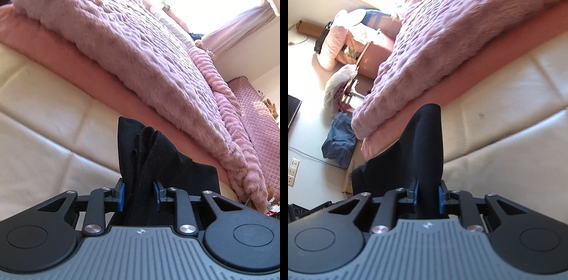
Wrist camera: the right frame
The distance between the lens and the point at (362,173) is 25.3cm.
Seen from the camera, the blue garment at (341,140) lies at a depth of 134.4cm.
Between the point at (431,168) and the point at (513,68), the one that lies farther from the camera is the point at (513,68).
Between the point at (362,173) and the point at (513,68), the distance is 35.7cm.
